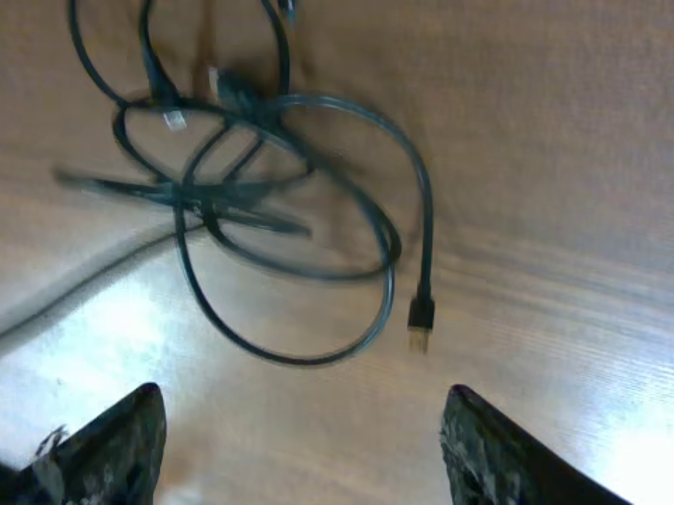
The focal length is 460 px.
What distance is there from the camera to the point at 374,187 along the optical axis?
27.7cm

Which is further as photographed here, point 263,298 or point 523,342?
point 263,298

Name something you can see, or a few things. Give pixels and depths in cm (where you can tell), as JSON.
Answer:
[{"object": "small plug", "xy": [420, 338], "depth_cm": 29.5}, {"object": "cables", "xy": [277, 183]}]

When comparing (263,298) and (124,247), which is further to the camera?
(124,247)

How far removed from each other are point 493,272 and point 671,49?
0.134m

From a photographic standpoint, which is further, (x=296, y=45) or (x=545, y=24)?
(x=296, y=45)

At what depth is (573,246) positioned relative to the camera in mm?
256

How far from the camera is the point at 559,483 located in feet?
0.197

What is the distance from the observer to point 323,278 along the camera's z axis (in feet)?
0.990

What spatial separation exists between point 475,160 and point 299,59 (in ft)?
0.386

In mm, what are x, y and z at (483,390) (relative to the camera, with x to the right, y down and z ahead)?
(91, 86, 292)

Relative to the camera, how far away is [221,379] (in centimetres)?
34.9

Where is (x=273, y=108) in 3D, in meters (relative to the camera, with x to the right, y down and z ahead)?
(-0.040, -0.089, 0.280)

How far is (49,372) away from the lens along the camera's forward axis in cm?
40.4

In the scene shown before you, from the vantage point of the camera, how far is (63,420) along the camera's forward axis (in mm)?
417

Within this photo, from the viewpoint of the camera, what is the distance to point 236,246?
31.4cm

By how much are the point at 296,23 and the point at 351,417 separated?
26.0cm

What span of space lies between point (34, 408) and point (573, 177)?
49.7 cm
